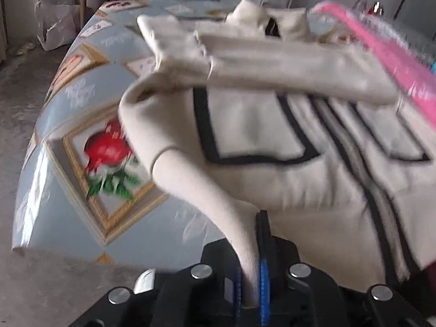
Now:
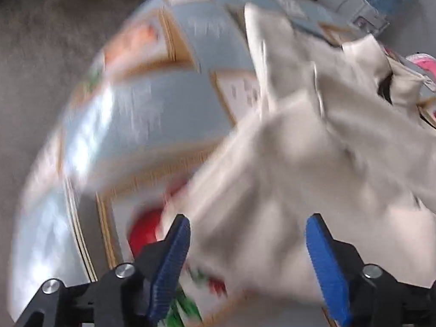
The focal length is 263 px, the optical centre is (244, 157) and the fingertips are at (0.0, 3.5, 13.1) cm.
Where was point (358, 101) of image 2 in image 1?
[244, 43]
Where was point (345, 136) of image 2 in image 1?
[235, 65]
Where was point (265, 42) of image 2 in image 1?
[153, 30]
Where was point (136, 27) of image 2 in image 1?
[67, 61]
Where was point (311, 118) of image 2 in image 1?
[197, 60]
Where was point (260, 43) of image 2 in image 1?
[149, 31]
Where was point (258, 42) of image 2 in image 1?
[148, 31]
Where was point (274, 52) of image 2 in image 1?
[161, 33]
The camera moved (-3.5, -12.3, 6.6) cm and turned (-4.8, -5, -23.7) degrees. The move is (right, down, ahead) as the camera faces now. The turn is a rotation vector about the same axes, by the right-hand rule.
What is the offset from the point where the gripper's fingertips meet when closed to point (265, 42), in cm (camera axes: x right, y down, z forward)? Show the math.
In image 1: (153, 30)
Lens distortion: too large to triangulate
Depth ≈ 27.1 cm
Right of the camera ≈ 2.3 cm
Down from the camera ≈ -12.7 cm
Offset = (right, down, depth) - fingertips = (2.3, -12.7, 27.1) - (0.0, 3.5, 13.1) = (2.3, -16.2, 14.0) cm
Between the fingers? no
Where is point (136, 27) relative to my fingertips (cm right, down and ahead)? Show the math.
In image 1: (67, 61)
Lens distortion: too large to triangulate
Depth ≈ 25.7 cm
Right of the camera ≈ -12.4 cm
Down from the camera ≈ -15.0 cm
Offset = (right, down, depth) - fingertips = (-12.4, -15.0, 25.7) - (0.0, 3.5, 13.1) = (-12.4, -18.5, 12.6) cm
Between the fingers? no
